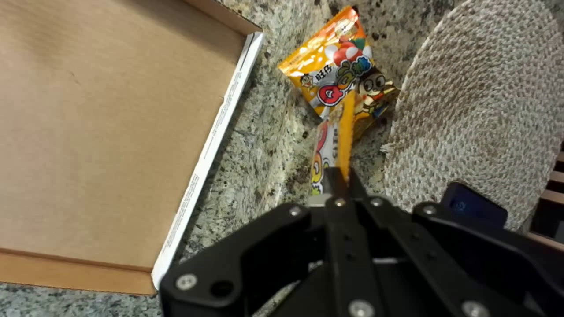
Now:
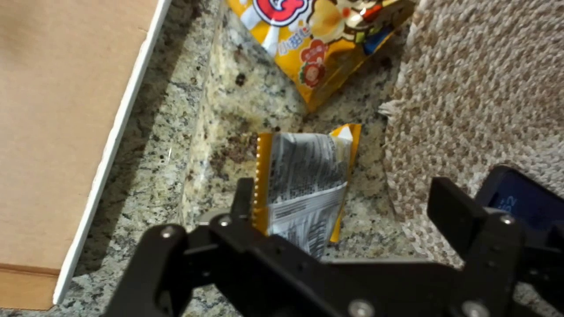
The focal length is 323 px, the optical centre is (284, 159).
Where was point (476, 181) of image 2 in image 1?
[440, 192]
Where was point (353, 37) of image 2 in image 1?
[368, 110]
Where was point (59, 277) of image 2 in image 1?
[152, 271]
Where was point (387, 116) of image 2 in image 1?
[385, 153]
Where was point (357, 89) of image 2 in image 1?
[368, 137]
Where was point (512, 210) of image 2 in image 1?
[464, 210]
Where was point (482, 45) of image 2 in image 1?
[438, 108]
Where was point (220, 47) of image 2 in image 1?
[293, 116]
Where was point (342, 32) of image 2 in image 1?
[362, 107]
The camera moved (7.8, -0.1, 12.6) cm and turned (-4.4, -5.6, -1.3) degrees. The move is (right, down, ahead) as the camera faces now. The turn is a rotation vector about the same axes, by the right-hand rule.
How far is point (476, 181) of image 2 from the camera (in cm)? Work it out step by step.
In image 1: (440, 192)
Lens distortion: small
Corrected for the turn = (440, 192) rotated by (4.4, 5.6, 1.3) degrees = (479, 172)
Disparity in y = 172 - 181 = -9 px, too small to triangulate
Depth by eye ≈ 27.9 cm
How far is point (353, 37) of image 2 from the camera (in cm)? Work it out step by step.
In image 1: (368, 110)
Lens distortion: small
Corrected for the turn = (368, 110) rotated by (4.4, 5.6, 1.3) degrees = (406, 85)
Disparity in x = 406 - 353 = 53 px
Pixels from centre = 406 - 284 = 122 px
Depth = (focal length · move right - pixels from centre · move ahead) / disparity = (323 · 7.8 - 122 · 12.6) / 53 = (2519.4 - 1537.2) / 53 = 982.2 / 53 = 18.5 cm
